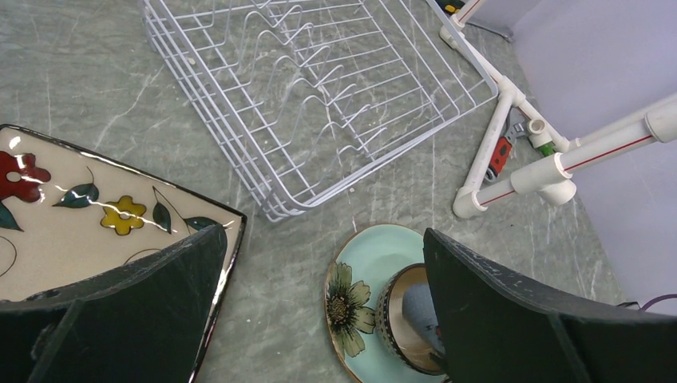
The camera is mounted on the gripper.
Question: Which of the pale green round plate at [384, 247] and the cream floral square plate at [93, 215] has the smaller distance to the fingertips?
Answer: Closer one's the cream floral square plate.

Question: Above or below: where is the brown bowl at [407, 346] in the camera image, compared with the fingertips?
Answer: The brown bowl at [407, 346] appears below the fingertips in the camera image.

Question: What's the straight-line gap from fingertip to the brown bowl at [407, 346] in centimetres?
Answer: 24.6 cm from the fingertips.

